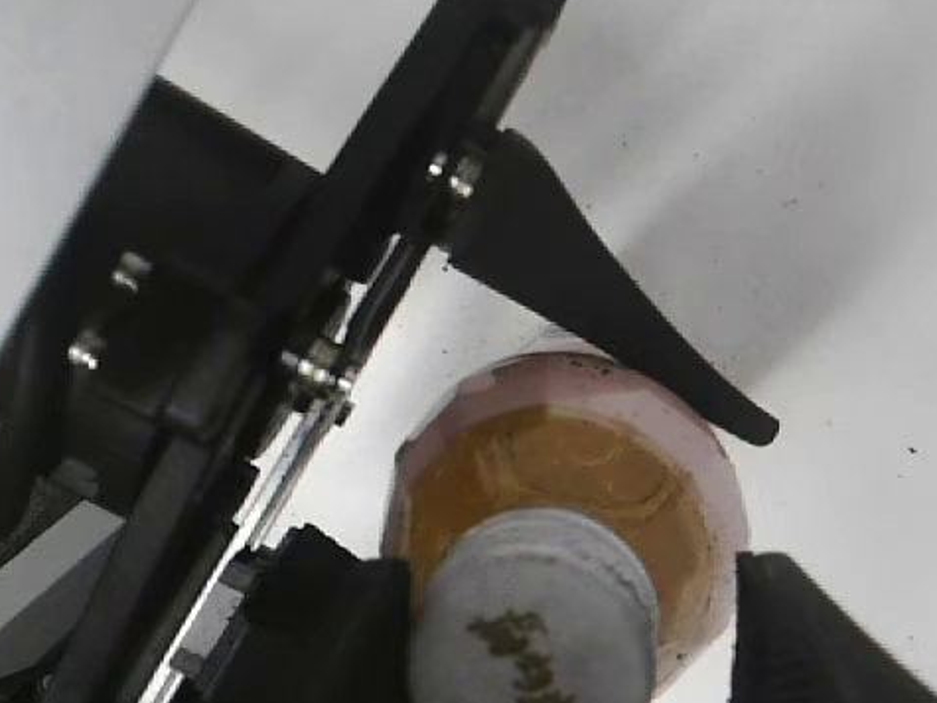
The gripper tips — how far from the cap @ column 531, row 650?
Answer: 1.4 cm
